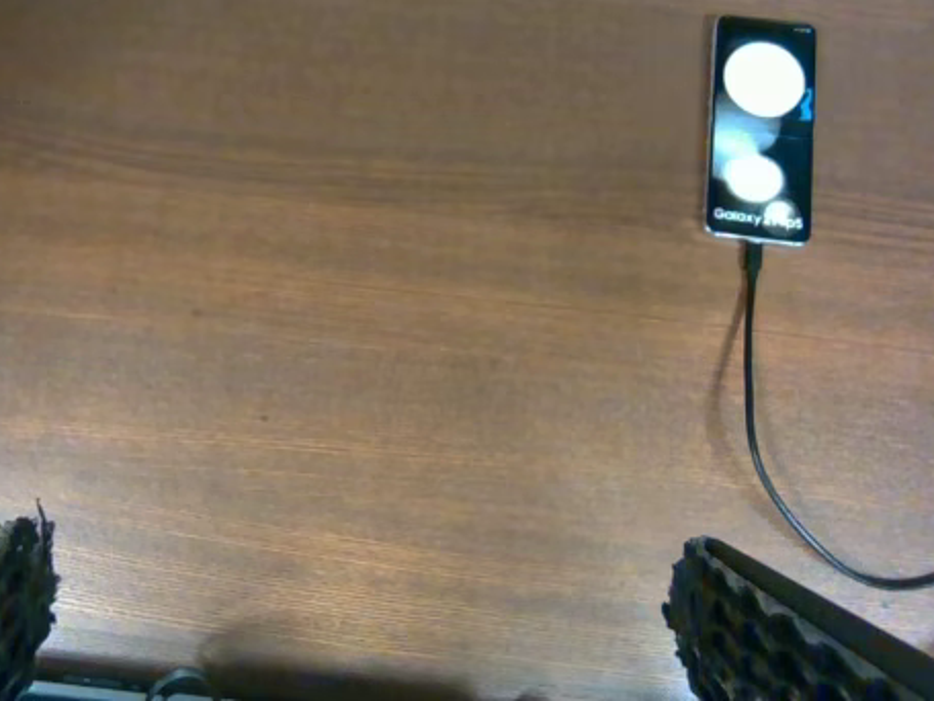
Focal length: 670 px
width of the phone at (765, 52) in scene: 0.070 metres
